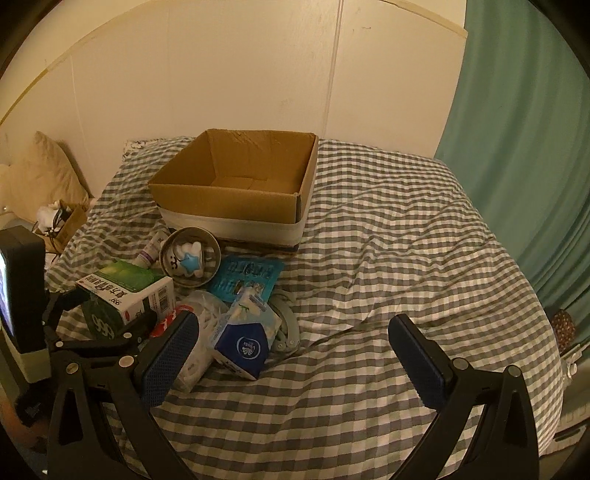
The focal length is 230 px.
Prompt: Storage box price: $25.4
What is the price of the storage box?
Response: The storage box costs $25.4.

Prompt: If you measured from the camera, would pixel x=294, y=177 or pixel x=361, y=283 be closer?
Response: Pixel x=361, y=283

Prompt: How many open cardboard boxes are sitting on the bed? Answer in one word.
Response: One

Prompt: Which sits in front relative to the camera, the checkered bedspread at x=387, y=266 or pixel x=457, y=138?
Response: The checkered bedspread at x=387, y=266

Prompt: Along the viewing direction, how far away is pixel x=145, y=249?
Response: 29.2 centimeters

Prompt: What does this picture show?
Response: A gripper's dark jaws reach over a bed with a checkered cover, where an empty cardboard box sits behind a small pile of packages and other items.

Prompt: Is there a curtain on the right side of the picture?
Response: Yes, a green curtain hangs on the right side.

